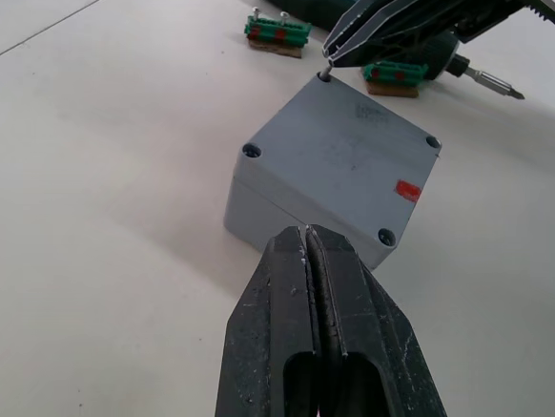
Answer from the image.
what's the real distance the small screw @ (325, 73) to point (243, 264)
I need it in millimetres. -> Just about 95 millimetres.
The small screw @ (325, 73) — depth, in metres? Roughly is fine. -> The camera is 0.17 metres from the small screw @ (325, 73).
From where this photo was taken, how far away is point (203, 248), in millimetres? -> The camera is 170 millimetres from point (203, 248).
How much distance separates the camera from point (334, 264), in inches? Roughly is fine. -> Somewhere near 3 inches.
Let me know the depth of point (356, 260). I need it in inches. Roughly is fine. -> Point (356, 260) sits about 3 inches away.
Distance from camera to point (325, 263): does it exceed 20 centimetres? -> No
